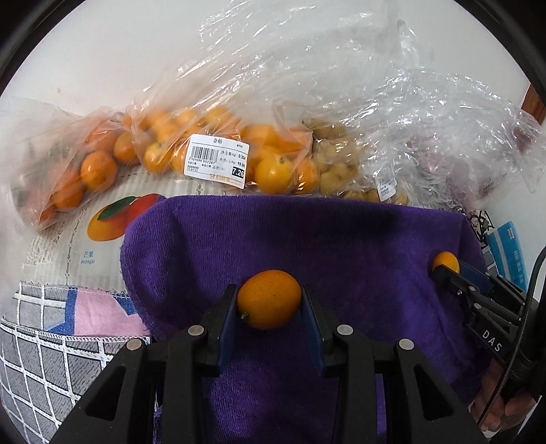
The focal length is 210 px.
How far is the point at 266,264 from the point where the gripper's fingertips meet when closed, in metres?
0.02

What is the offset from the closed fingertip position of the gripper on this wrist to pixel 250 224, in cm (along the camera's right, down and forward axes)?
(-1.1, -4.2, 0.2)

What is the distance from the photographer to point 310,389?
0.351 ft

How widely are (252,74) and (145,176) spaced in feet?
0.44

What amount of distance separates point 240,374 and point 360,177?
0.578 feet

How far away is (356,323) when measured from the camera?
0.439 ft

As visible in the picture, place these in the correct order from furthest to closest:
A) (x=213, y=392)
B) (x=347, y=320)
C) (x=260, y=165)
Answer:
(x=260, y=165), (x=347, y=320), (x=213, y=392)

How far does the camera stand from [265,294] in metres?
0.10

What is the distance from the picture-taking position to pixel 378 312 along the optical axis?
14.0 centimetres

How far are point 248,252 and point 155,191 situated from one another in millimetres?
105

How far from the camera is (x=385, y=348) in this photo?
0.07 metres

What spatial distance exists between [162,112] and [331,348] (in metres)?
0.21

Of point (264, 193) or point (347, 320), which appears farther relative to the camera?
point (264, 193)

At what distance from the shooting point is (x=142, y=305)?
84 millimetres

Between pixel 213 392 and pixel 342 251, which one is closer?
pixel 213 392

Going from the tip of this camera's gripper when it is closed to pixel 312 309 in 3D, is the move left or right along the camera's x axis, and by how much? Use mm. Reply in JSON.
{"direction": "right", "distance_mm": 20}

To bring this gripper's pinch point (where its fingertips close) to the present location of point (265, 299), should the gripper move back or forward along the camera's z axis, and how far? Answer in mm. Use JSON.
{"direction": "back", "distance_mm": 31}

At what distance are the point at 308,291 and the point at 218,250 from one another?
0.06 meters

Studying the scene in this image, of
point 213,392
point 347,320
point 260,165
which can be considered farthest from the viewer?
point 260,165

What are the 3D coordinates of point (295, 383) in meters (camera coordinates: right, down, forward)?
(0.016, 0.092, 0.108)

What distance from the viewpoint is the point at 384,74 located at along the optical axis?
12.6cm

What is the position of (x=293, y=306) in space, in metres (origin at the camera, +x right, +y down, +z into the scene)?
(0.013, 0.036, 0.104)

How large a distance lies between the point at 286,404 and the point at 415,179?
0.22 metres

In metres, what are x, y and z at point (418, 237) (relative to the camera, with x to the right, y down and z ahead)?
(0.149, 0.000, 0.171)

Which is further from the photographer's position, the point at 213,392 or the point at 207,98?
the point at 207,98

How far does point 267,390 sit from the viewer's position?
0.10m

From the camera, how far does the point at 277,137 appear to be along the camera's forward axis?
0.530ft
